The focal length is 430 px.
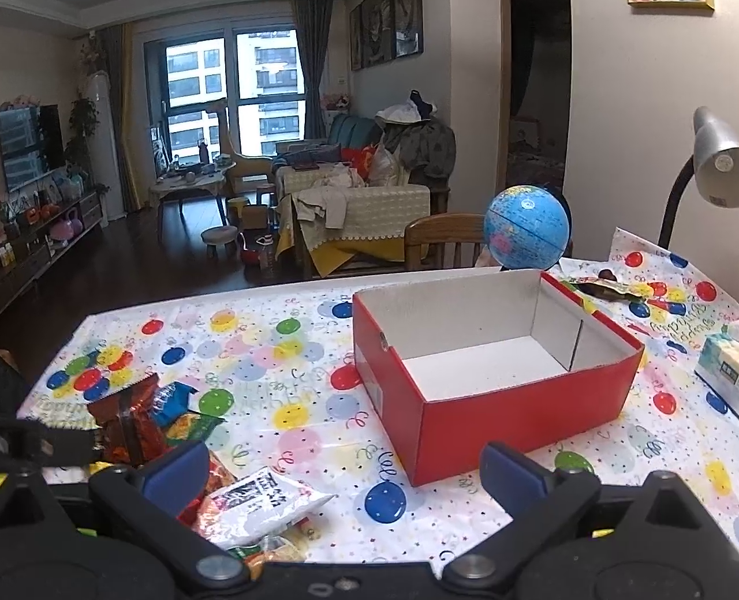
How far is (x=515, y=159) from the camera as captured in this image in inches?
155.97

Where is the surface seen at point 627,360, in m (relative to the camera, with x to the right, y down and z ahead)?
(0.277, 0.058, 0.399)

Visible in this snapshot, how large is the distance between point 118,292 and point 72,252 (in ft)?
4.629

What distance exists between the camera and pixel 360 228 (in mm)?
2243

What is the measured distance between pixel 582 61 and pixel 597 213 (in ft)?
1.668

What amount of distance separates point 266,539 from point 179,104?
5.275 metres

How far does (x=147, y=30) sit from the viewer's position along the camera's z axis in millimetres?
3790

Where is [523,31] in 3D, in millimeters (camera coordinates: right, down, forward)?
(1748, -3072, 3957)

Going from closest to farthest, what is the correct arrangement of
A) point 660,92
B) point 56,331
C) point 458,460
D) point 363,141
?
point 458,460 < point 660,92 < point 56,331 < point 363,141

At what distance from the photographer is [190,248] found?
322.8cm

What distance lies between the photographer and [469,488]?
0.382 meters

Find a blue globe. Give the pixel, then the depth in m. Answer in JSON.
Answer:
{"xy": [527, 227], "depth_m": 0.600}

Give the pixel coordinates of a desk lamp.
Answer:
(726,164)

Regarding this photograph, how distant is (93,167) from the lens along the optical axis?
3885 mm

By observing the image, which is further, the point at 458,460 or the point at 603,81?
the point at 603,81

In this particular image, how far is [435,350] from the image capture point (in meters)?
0.588

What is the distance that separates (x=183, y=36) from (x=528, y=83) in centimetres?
407.4

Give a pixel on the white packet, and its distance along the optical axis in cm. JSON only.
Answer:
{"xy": [265, 498], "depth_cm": 32.1}

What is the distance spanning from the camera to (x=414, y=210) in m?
2.245

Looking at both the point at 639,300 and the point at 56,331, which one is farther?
the point at 56,331
